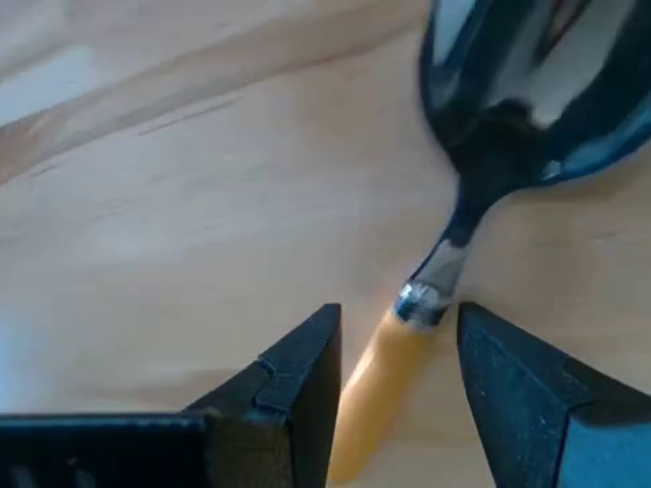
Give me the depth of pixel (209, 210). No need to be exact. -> 117mm
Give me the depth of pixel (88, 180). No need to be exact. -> 126mm
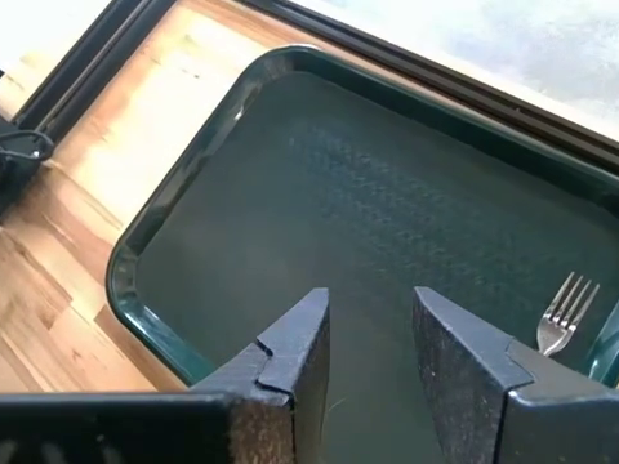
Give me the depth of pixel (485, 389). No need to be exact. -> 64mm
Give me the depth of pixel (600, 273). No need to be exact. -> 328mm
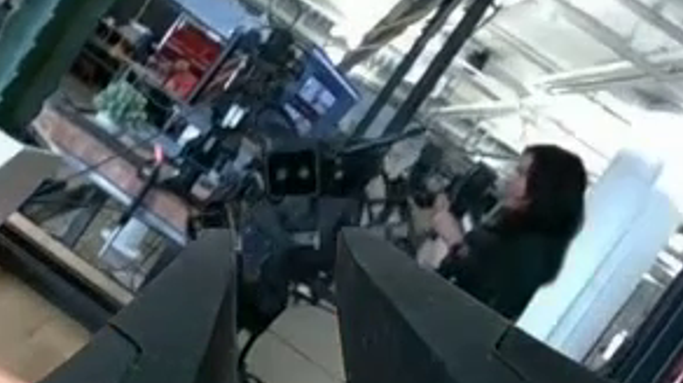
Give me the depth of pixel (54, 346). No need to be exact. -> 647mm
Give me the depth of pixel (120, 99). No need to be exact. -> 2130mm
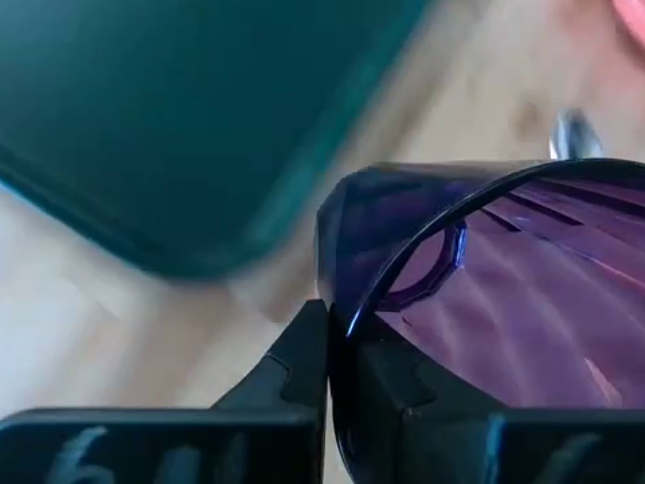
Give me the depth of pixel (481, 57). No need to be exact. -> 333mm
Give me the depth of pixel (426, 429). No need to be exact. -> 52mm
